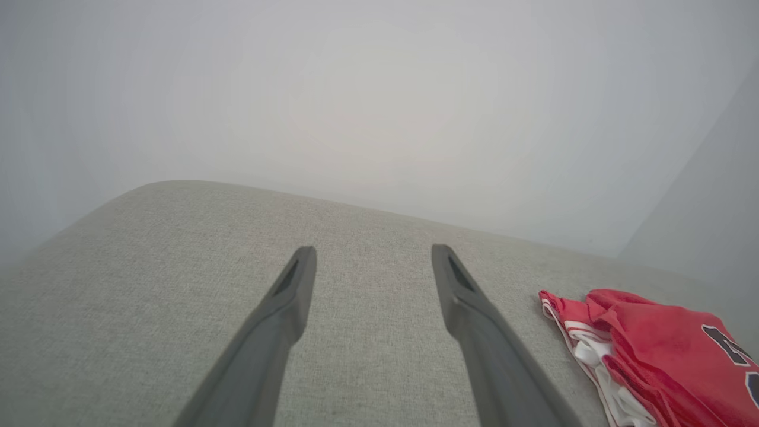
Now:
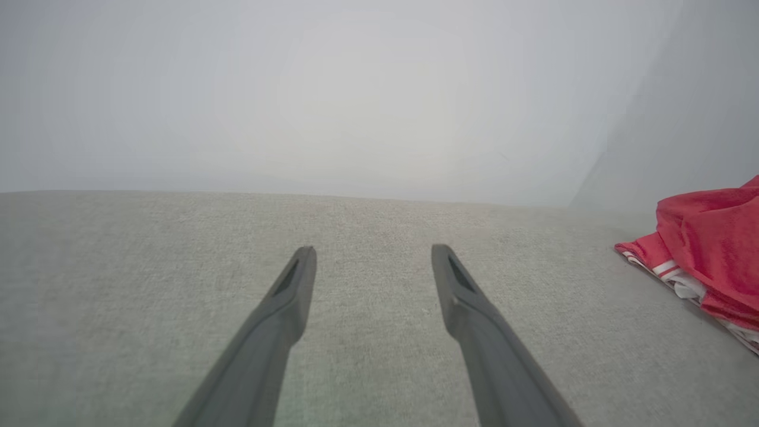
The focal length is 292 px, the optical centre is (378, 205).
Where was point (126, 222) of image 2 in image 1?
[291, 202]
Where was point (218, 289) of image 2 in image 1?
[354, 247]
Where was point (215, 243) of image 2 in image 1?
[347, 223]
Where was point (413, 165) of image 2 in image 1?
[473, 199]
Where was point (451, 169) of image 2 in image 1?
[505, 208]
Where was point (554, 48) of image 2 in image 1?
[606, 120]
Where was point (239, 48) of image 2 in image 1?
[363, 100]
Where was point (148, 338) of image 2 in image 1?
[321, 262]
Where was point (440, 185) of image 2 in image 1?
[493, 220]
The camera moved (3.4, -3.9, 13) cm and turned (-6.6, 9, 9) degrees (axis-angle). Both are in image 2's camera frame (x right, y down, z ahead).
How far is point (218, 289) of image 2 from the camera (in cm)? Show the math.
Match in image 1: (354, 247)
Lens distortion: small
With the camera's turn undone = (354, 247) rotated by (6.6, -9, -9) degrees = (312, 221)
Parallax in x = 312 − 218 = 94 px
Pixels from centre = 312 − 378 = -66 px
Depth = (focal length × move right − pixels from centre × move ahead) / parallax = (292 × 3.4 − (-66) × 13) / 94 = (992.8 − (-858)) / 94 = 1850.8 / 94 = 19.7 cm
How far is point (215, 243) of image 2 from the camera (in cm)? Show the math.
Match in image 1: (347, 223)
Lens distortion: small
With the camera's turn undone = (347, 223) rotated by (6.6, -9, -9) degrees = (300, 198)
Parallax in x = 300 − 215 = 85 px
Pixels from centre = 300 − 378 = -78 px
Depth = (focal length × move right − pixels from centre × move ahead) / parallax = (292 × 3.4 − (-78) × 13) / 85 = (992.8 − (-1014)) / 85 = 2006.8 / 85 = 23.6 cm
